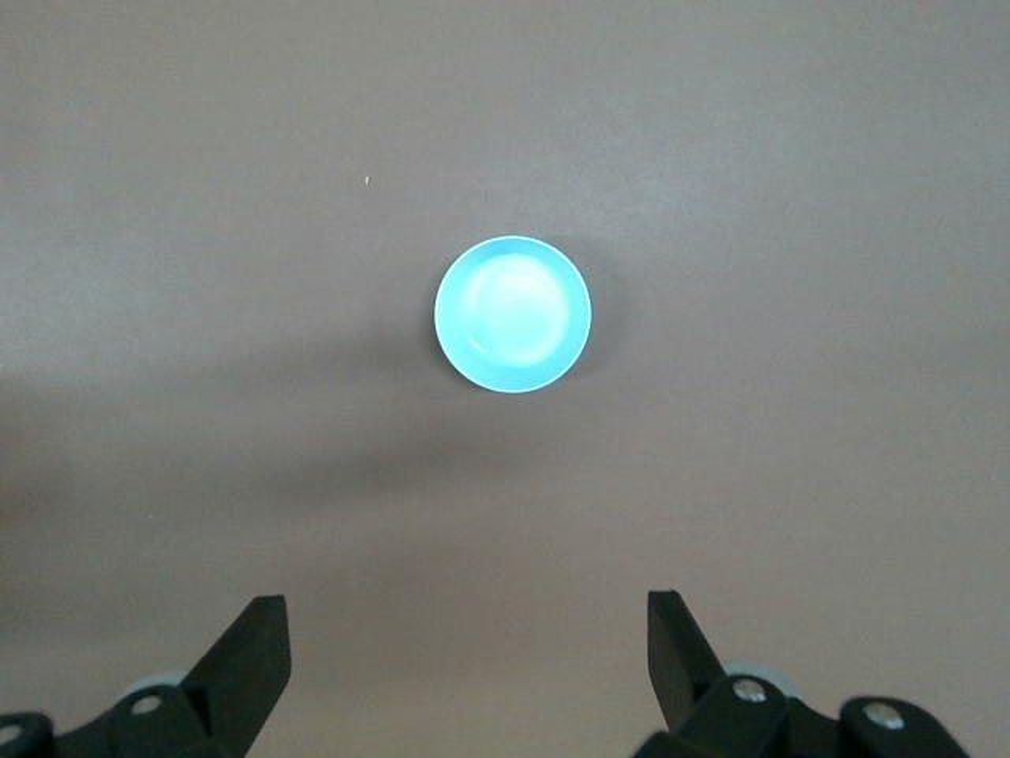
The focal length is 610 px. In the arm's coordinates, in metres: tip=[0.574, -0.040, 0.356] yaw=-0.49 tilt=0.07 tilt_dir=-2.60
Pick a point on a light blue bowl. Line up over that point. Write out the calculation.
Light blue bowl: at (513, 315)
Where the gripper would land: (507, 379)
Error right in the image ≈ 0.005 m
Error up in the image ≈ 0.050 m
Image right, in the arm's axes = (cos(yaw), sin(yaw)) = (cos(-0.49), sin(-0.49)) = (0.882, -0.471)
Image up, in the arm's axes = (-sin(yaw), cos(yaw)) = (0.471, 0.882)
Move = error right * image right + error up * image up = 0.005 * (0.882, -0.471) + 0.050 * (0.471, 0.882) = (0.028, 0.042) m
Target = tip + move = (0.574, -0.040) + (0.028, 0.042) = (0.602, 0.002) m
Distance to move = sqrt(0.028^2 + 0.042^2) = 0.050 m
Lined up to begin with (within 0.02 m)? 0.050 >= 0.02, so no
